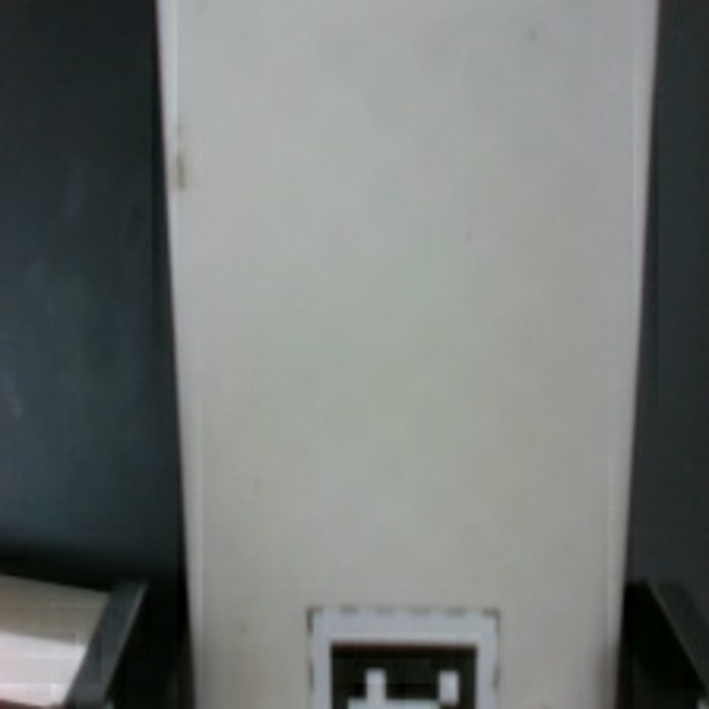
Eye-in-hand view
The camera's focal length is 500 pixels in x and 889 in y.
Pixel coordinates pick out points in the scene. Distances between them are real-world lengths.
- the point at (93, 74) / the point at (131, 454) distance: 10.5 centimeters
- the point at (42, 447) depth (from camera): 25.5 centimeters
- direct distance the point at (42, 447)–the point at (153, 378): 6.1 centimeters
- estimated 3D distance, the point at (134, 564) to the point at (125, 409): 4.7 centimeters
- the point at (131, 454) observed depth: 25.6 centimeters
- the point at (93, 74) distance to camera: 23.4 centimeters
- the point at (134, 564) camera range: 26.3 centimeters
